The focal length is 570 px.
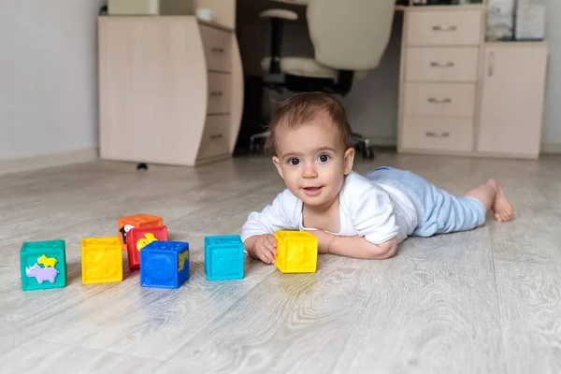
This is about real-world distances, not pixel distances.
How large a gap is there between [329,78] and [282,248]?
6.43ft

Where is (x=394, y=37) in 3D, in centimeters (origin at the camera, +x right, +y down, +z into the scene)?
(73, -95, 367)

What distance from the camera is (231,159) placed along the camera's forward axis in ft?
9.07

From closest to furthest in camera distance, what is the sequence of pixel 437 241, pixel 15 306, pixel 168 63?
1. pixel 15 306
2. pixel 437 241
3. pixel 168 63

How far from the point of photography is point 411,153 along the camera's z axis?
3316 millimetres

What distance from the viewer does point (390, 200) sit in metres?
1.07

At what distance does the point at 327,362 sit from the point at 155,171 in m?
1.73

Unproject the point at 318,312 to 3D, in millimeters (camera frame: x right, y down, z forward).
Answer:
(52, 171, 782)

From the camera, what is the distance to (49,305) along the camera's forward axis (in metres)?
0.80

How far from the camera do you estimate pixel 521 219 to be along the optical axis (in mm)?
1475

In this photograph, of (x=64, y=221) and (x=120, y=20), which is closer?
(x=64, y=221)

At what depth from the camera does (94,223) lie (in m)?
1.31

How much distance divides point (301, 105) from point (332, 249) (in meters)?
0.28

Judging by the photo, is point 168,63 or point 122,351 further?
point 168,63

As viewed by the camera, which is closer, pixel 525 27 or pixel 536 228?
pixel 536 228

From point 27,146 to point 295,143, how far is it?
1.56 meters

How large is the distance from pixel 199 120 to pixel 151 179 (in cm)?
47

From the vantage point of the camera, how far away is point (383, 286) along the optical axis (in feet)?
2.95

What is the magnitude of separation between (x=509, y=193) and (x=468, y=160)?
1123 mm

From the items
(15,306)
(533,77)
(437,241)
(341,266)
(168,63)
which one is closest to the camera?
(15,306)

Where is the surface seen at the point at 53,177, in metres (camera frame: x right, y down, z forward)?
(-0.80, -0.03, 2.03)

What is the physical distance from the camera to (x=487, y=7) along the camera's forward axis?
3.17 meters

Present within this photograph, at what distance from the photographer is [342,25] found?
2582mm
